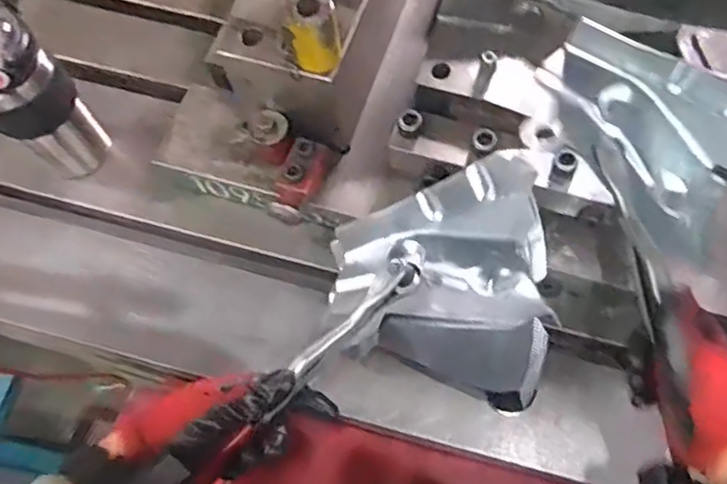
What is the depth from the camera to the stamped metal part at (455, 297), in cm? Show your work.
Opposite edges: (503, 151), (503, 413)
Physical span across the view ~ 23.2 cm
Span in pixels = 413 - 151 = 262 px
Focal length ~ 610 px
Distance = focal length * physical span / span in pixels = 610 * 23.2 / 262 = 54.0 cm
